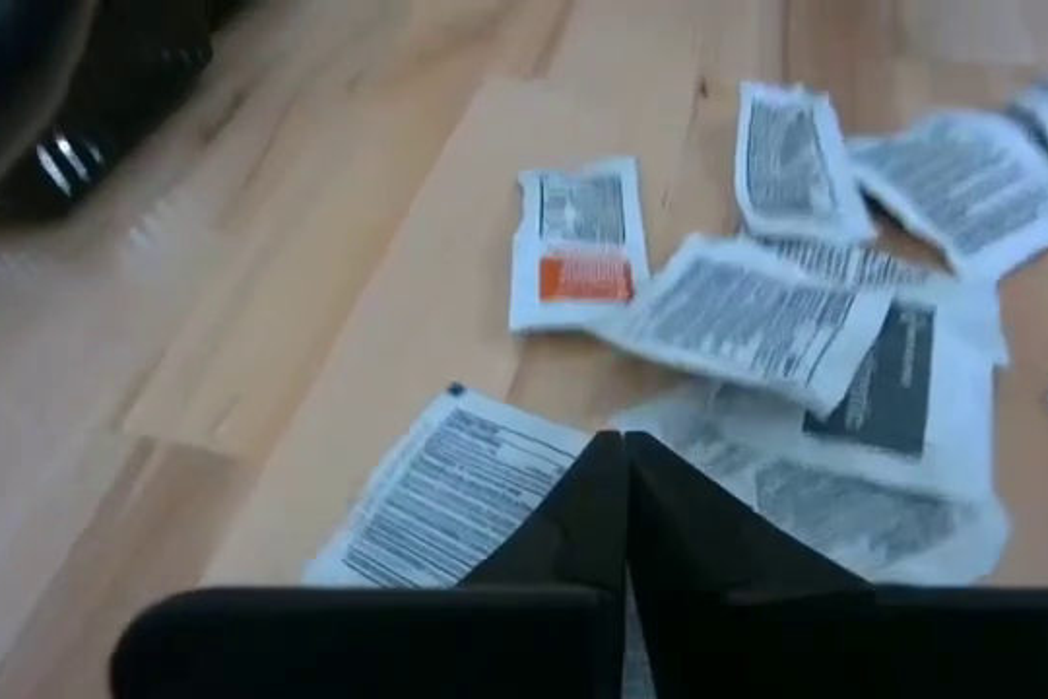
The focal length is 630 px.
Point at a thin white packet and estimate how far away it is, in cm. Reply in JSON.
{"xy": [734, 319], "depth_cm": 12.6}
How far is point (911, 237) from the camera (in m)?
0.15
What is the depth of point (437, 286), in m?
0.15
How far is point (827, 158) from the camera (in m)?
0.17
